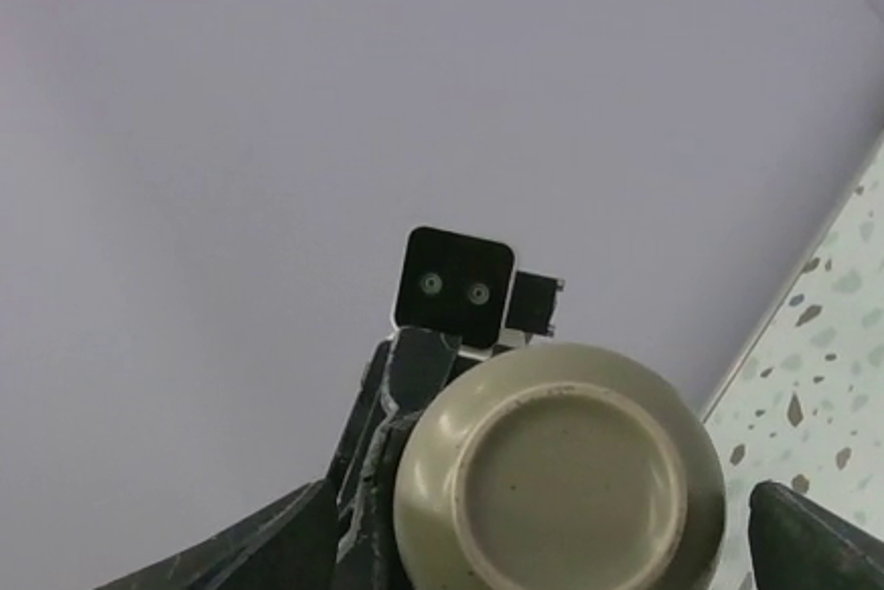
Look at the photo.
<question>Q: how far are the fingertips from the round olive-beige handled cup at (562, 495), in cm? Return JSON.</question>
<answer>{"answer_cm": 1.7}</answer>
